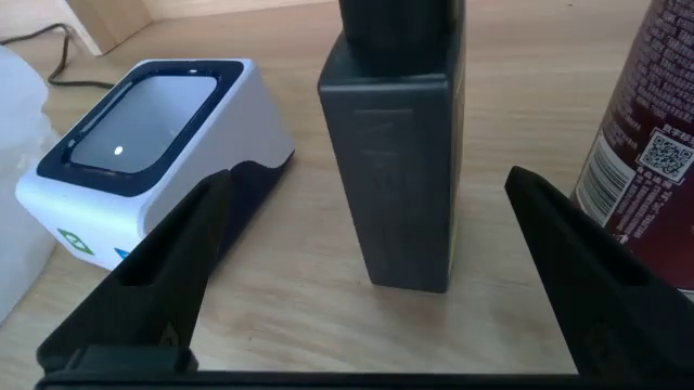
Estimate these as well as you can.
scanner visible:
true
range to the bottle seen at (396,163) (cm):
10.2
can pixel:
(651,141)
